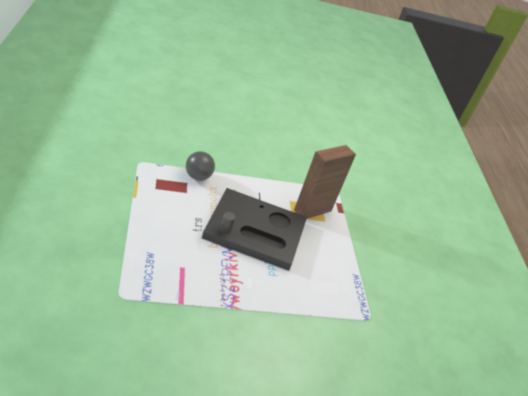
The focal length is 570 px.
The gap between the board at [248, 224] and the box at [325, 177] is 0.5 cm.
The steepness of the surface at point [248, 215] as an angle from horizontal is 0°.
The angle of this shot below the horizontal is 40°.
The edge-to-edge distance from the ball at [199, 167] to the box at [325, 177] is 16.7 cm.
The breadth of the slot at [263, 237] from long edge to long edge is 3.0 cm.
